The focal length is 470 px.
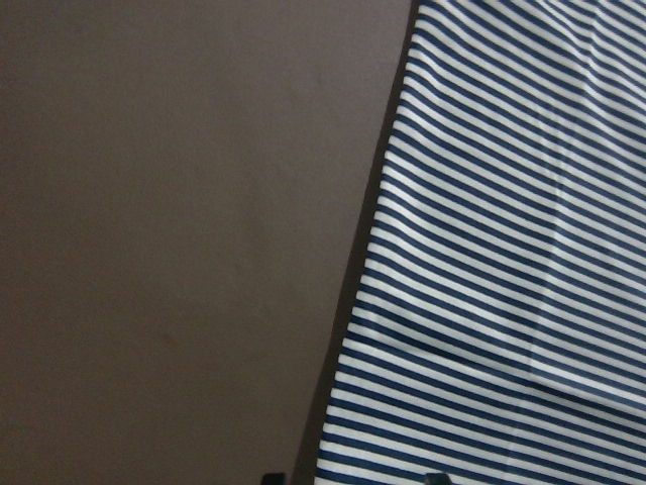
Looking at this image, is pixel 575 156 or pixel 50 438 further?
pixel 575 156

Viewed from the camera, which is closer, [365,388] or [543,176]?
[365,388]

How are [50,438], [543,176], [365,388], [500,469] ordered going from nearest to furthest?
1. [50,438]
2. [365,388]
3. [500,469]
4. [543,176]

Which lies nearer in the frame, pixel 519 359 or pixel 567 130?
pixel 519 359

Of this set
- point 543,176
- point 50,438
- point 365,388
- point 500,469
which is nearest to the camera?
point 50,438

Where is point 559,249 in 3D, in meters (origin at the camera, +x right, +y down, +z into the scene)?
(0.140, 0.002, 0.278)

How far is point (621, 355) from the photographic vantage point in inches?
11.13

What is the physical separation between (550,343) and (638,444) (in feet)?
0.286

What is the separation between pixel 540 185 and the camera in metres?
0.277

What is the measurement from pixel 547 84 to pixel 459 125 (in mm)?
72

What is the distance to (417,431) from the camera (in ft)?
0.778

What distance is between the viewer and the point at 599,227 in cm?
28.7

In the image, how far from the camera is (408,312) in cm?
23.8

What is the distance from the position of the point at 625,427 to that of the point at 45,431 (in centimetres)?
30.9

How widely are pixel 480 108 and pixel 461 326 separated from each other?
124mm

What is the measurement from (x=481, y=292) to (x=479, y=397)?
56 millimetres

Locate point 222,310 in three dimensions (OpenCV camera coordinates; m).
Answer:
(-0.046, 0.029, 0.212)

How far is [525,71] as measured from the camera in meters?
0.281

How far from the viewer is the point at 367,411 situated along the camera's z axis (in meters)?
0.229

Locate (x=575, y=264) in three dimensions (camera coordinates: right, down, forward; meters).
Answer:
(0.150, 0.011, 0.280)

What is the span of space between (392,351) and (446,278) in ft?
0.165

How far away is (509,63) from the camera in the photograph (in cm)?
27.8

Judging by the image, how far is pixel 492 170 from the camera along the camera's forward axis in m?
0.267
